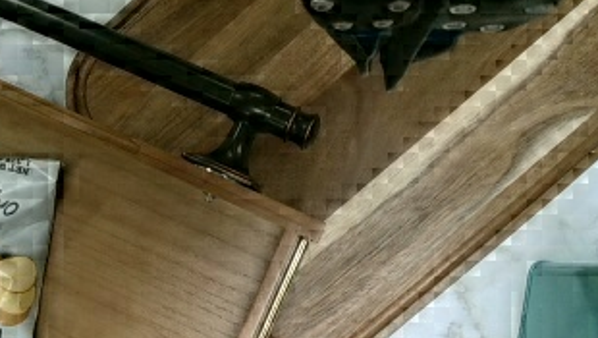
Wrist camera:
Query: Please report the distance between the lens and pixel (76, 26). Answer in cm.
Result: 38.2 centimeters.
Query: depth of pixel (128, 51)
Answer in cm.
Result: 38.0 centimeters.
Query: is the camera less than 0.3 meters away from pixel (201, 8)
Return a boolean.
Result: False
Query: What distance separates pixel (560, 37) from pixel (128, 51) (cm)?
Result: 30.3 centimeters.
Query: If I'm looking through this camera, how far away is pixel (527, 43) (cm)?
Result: 44.1 centimeters.
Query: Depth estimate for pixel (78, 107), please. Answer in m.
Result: 0.447 meters.
